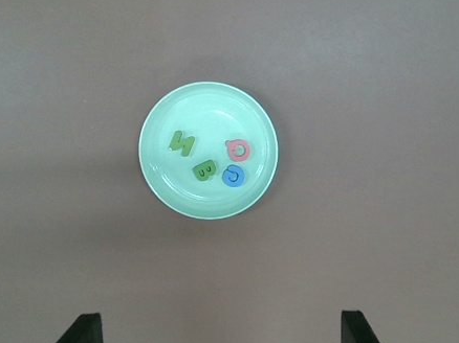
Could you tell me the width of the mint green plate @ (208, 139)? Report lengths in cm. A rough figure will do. Best guess: 20 cm.
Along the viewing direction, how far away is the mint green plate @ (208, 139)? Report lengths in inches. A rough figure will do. Roughly 23 in from the viewpoint.
